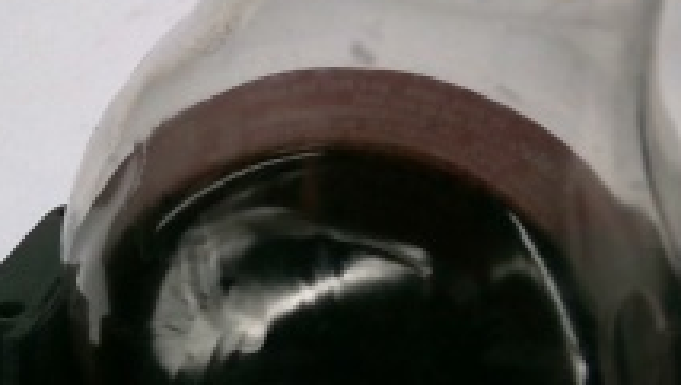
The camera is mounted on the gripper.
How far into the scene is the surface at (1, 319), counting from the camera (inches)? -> About 2.9 in.
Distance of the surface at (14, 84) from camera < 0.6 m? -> Yes.
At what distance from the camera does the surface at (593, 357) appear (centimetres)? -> About 6.9 cm.
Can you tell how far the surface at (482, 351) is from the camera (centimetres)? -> About 6.7 cm.
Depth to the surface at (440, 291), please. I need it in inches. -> About 2.7 in.
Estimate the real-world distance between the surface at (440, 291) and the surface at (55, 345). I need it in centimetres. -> About 4.4 cm.
